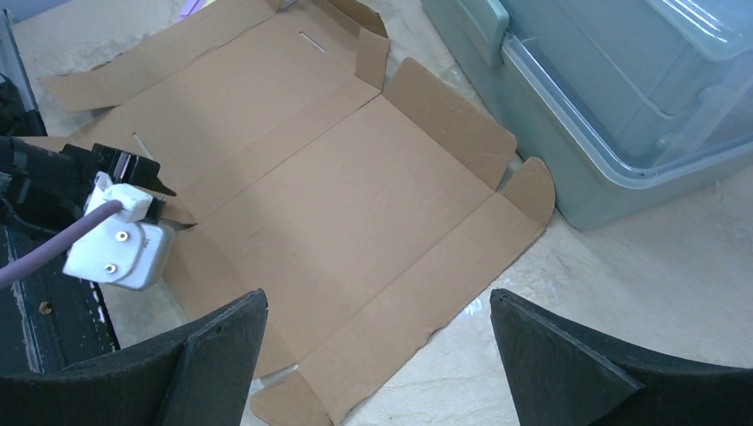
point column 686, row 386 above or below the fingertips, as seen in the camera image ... below
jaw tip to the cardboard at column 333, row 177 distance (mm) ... 285
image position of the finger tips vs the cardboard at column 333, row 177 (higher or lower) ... lower
